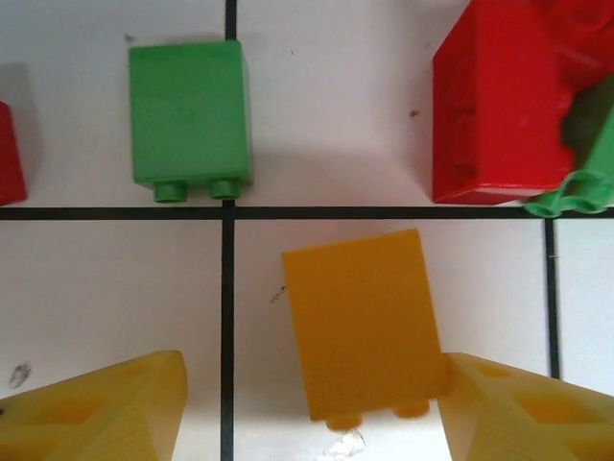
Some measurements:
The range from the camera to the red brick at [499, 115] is 9 cm.
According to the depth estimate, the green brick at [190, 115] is 10 cm from the camera.
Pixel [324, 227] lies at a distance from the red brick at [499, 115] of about 6 cm.
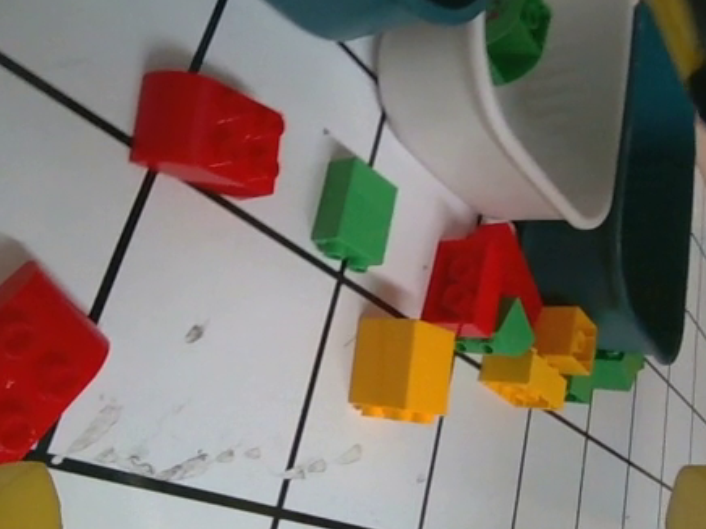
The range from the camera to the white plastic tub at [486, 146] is 29 cm.
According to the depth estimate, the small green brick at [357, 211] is 27 cm from the camera.
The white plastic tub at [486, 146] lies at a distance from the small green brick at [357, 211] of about 7 cm.
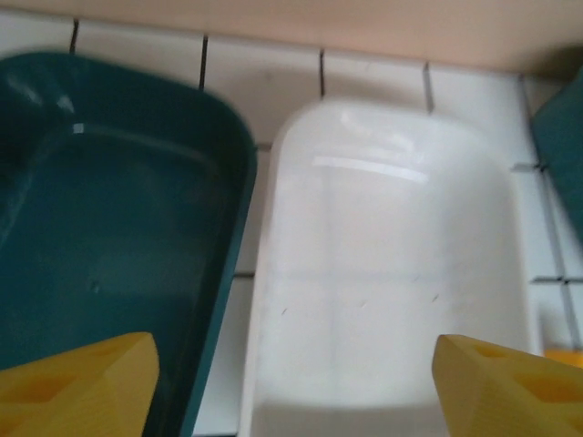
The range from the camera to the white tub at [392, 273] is 27 cm.
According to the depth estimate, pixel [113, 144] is 25 cm from the camera.
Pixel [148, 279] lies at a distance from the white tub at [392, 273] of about 17 cm.
